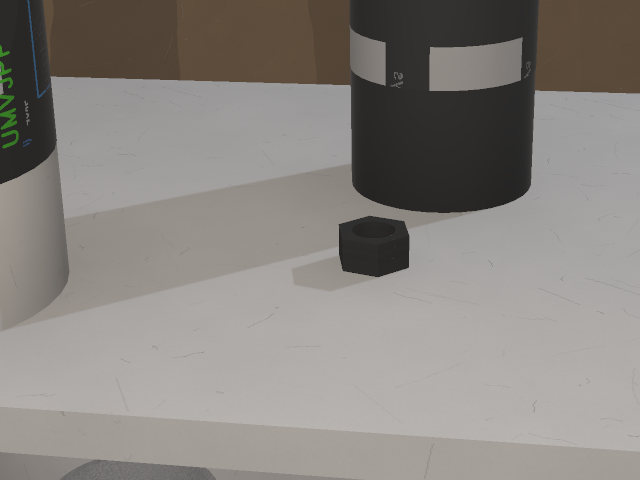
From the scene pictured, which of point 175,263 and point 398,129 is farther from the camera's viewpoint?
point 398,129

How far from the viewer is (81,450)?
330mm

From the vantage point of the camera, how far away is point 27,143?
0.360m

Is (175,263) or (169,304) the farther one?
(175,263)

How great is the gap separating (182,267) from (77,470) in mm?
170

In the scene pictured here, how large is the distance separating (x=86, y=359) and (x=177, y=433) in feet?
0.132

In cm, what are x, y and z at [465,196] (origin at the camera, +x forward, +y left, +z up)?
(43.6, -4.6, 1.4)

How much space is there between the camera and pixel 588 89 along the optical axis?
34.01 inches

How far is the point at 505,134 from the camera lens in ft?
1.424

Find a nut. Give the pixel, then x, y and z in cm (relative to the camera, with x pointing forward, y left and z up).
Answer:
(373, 246), at (39.0, -1.5, -0.2)

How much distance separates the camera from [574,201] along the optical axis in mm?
445

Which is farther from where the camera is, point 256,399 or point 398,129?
point 398,129

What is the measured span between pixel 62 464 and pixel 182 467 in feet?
0.455

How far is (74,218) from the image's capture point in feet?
1.443

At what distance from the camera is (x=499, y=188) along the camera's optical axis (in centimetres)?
44.0

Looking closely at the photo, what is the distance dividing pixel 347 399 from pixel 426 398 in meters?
0.019

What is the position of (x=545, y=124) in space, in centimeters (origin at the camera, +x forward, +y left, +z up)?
(51.8, -8.4, 4.3)

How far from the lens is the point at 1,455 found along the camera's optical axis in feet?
2.195
